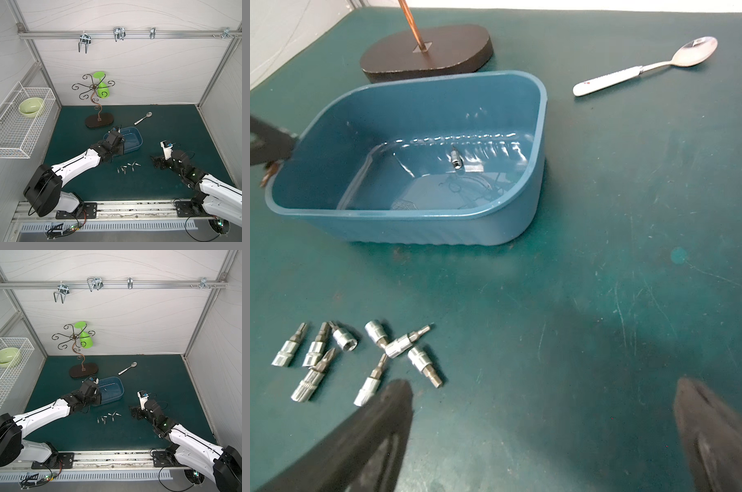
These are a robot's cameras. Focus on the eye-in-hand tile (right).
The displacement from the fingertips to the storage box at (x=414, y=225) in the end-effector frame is 102 mm to the left, 1 mm up and 140 mm forward.
